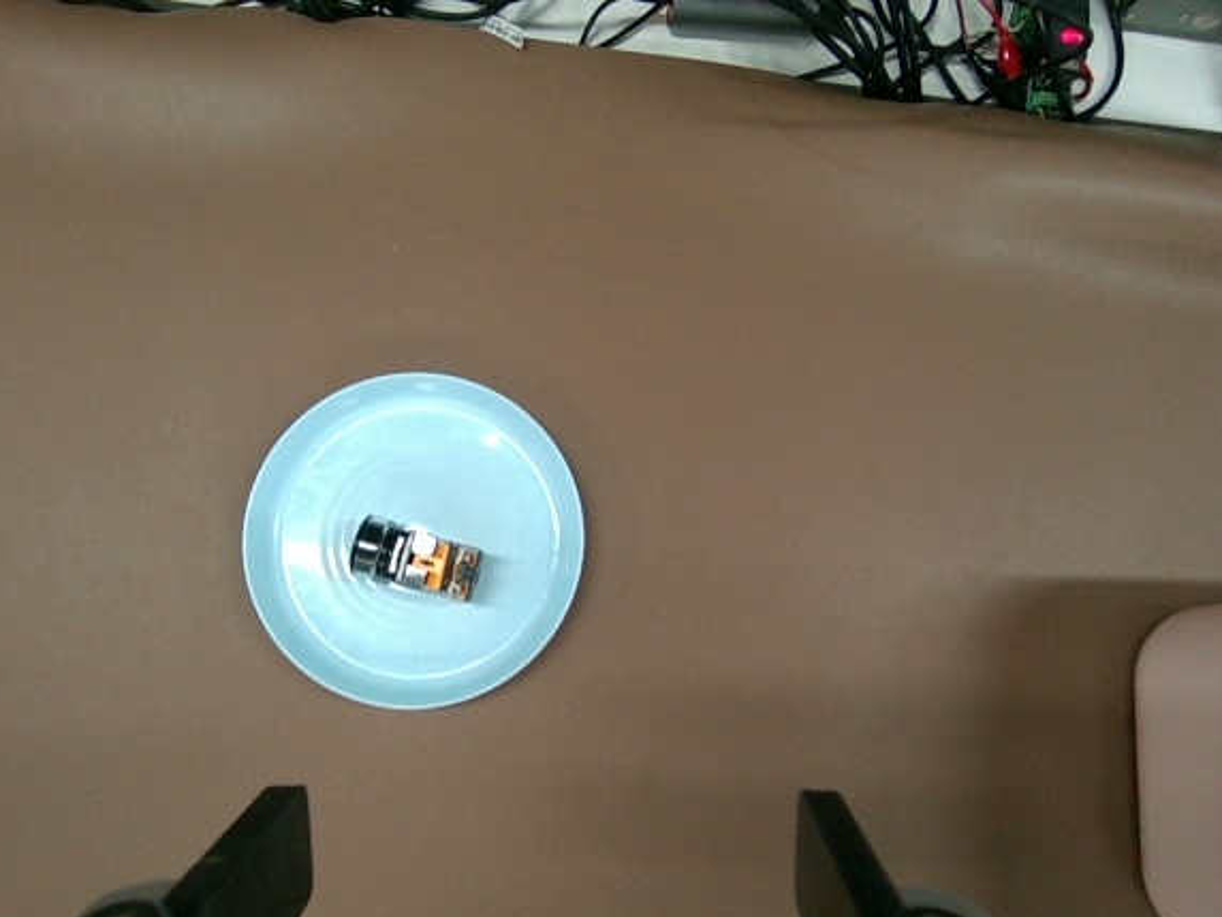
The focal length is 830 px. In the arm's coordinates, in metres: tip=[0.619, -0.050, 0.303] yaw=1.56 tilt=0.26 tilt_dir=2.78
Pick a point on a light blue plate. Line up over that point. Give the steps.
Light blue plate: pixel (434, 454)
Spot straight below the gripper: (541, 716)
Offset right in the picture ≈ -0.061 m
Offset up in the picture ≈ 0.149 m
Picture right, in the arm's axes = (cos(yaw), sin(yaw)) = (cos(1.56), sin(1.56)) = (0.011, 1.000)
Picture up, in the arm's axes = (-sin(yaw), cos(yaw)) = (-1.000, 0.011)
Move = offset right * picture right + offset up * picture up = -0.061 * (0.011, 1.000) + 0.149 * (-1.000, 0.011) = (-0.150, -0.059) m
New position = tip + move = (0.619, -0.050) + (-0.150, -0.059) = (0.469, -0.109) m
Distance to move = sqrt((-0.150)^2 + (-0.059)^2) = 0.161 m
Lined up before the move (within 0.02 m)? 0.161 >= 0.02, so no
